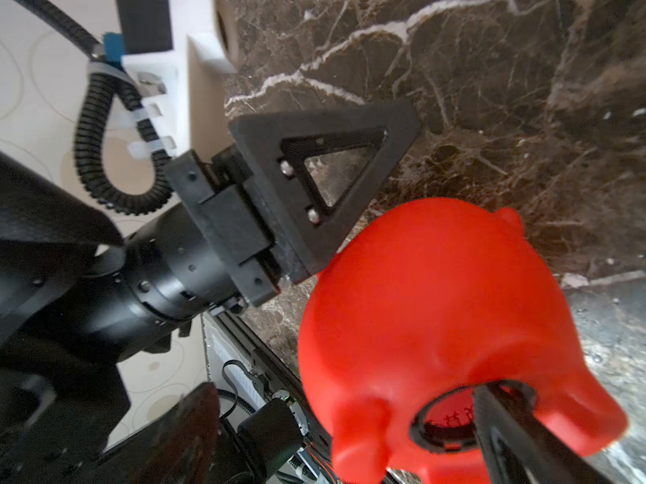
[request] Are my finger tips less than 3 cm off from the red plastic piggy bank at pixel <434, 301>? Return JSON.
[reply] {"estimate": false}
